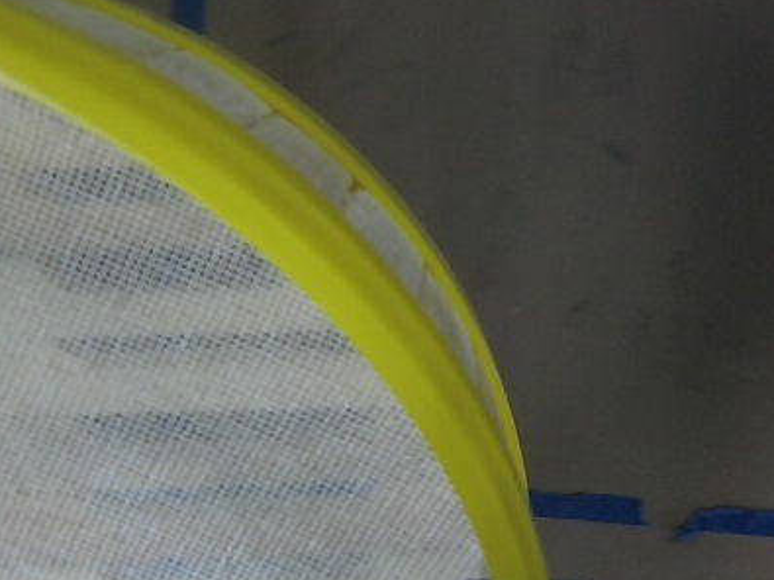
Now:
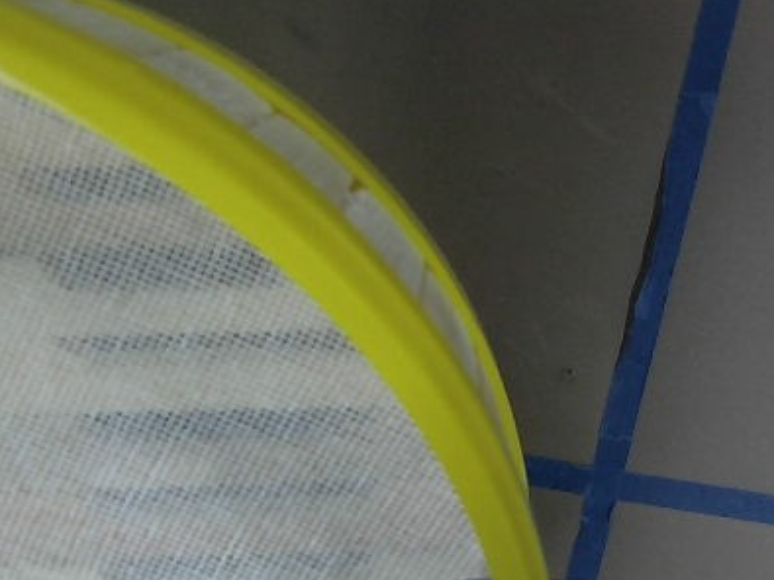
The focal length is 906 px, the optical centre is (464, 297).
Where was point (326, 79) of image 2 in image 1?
[636, 188]
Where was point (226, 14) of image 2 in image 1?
[547, 140]
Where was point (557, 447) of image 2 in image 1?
out of view
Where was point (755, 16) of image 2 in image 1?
out of view
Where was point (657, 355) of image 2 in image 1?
out of view
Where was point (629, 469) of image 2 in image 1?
out of view
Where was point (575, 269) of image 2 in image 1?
out of view
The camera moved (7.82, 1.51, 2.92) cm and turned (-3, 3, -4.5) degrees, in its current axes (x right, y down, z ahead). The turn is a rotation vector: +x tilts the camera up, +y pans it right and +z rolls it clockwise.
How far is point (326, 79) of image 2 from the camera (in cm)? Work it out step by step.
In image 1: (636, 188)
Lens distortion: small
Corrected for the turn = (636, 188) rotated by (3, -3, 4.5) degrees = (598, 153)
Shift in x = 598 - 326 = 272 px
Pixels from centre = 598 - 464 = 134 px
Depth = (focal length × move right - pixels from centre × move ahead) / shift = (906 × 7.82 - 134 × 2.92) / 272 = (7084.92 - 391.28) / 272 = 6693.64 / 272 = 24.6 cm
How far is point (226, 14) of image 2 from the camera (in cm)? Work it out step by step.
In image 1: (547, 140)
Lens distortion: small
Corrected for the turn = (547, 140) rotated by (3, -3, 4.5) degrees = (514, 97)
Shift in x = 514 - 226 = 288 px
Pixels from centre = 514 - 464 = 50 px
Depth = (focal length × move right - pixels from centre × move ahead) / shift = (906 × 7.82 - 50 × 2.92) / 288 = (7084.92 - 146) / 288 = 6938.92 / 288 = 24.1 cm
